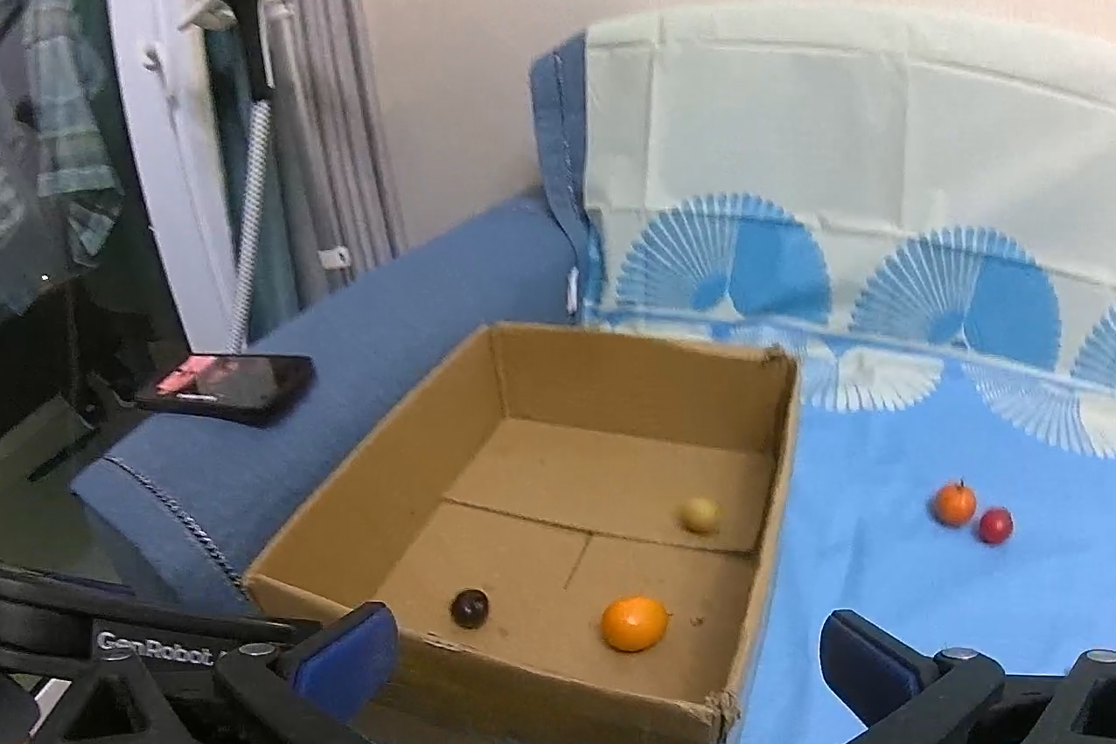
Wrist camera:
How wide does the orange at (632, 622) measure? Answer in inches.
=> 1.6 inches.
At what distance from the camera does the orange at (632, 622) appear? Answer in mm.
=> 392 millimeters.
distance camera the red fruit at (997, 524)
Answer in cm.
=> 47.4 centimeters.
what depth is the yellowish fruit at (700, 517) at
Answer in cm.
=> 49.5 centimeters.
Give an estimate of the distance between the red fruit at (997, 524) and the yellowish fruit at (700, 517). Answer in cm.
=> 25.3 centimeters.
